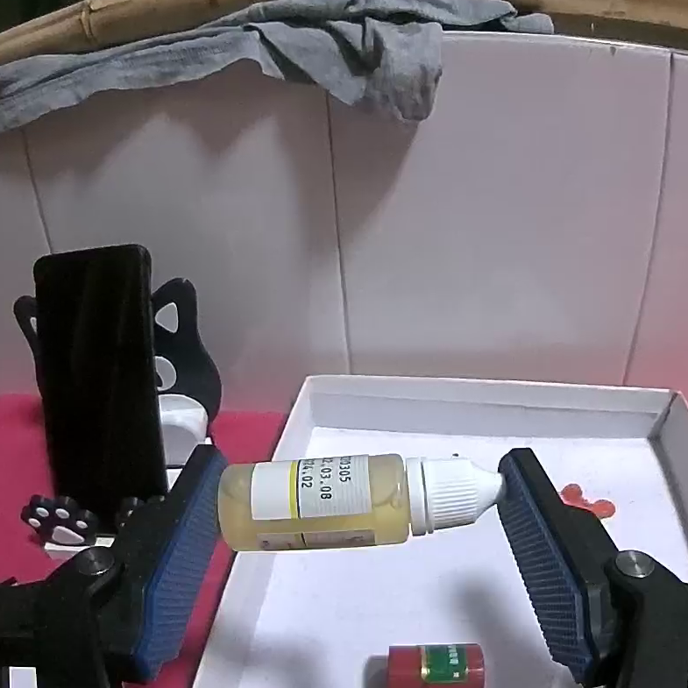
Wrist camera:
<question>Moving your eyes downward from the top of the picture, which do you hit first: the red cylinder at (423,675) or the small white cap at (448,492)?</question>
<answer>the small white cap</answer>
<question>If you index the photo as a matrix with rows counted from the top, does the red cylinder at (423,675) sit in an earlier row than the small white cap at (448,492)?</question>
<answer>no</answer>
